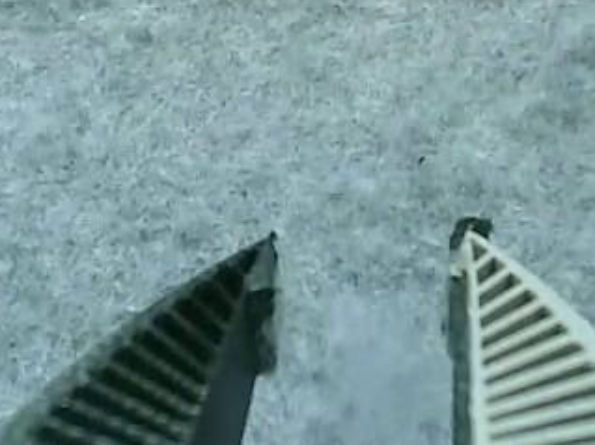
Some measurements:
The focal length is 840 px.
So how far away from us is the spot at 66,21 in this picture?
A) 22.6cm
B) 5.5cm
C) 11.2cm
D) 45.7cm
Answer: A)
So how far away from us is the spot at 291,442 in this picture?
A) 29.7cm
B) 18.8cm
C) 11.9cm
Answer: B)
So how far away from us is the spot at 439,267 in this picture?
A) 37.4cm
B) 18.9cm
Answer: B)
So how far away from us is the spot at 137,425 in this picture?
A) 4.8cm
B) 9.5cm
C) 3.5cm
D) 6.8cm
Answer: B)
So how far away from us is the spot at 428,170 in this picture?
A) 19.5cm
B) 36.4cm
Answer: A)
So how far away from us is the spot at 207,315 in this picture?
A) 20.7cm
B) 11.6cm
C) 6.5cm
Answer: B)
